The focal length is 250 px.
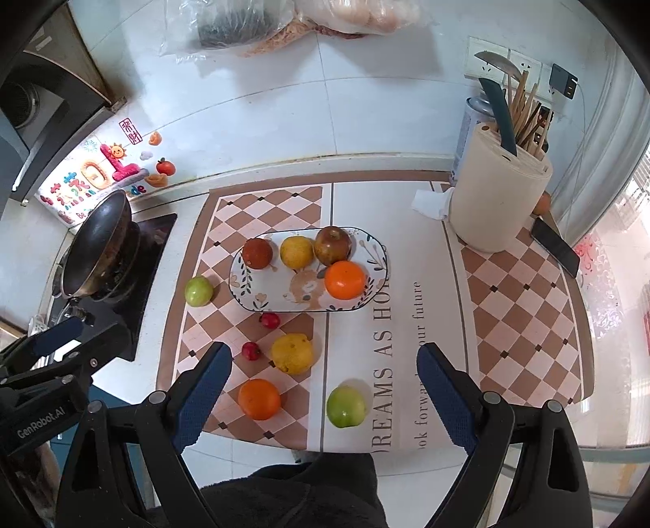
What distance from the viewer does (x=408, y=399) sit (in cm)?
32.7

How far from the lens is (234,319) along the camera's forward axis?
42.8cm

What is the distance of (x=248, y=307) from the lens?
0.41 m

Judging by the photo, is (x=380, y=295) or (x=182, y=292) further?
(x=182, y=292)

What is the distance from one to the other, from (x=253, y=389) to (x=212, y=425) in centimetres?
12.9

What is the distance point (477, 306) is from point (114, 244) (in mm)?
719

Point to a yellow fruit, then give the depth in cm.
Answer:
(291,353), 32.9 cm

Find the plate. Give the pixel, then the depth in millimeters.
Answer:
[375,260], 420 millimeters

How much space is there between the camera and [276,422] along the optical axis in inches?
13.31

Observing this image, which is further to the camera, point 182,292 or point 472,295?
point 182,292

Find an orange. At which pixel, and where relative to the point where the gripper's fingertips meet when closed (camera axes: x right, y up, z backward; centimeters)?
(344, 279), offset (3.0, 3.1, -24.0)

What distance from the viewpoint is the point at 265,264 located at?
435mm

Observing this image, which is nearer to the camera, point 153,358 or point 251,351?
point 251,351

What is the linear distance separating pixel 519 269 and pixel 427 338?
24.8 cm

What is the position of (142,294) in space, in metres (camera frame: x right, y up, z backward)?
(-0.432, -0.044, -0.485)

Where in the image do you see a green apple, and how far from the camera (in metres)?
(346, 406), 0.298 metres

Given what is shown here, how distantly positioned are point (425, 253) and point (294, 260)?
236mm

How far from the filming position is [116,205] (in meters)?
0.48

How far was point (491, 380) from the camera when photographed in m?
0.31

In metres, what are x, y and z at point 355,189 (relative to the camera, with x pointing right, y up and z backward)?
(0.070, 0.191, -0.526)

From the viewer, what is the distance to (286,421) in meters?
0.34
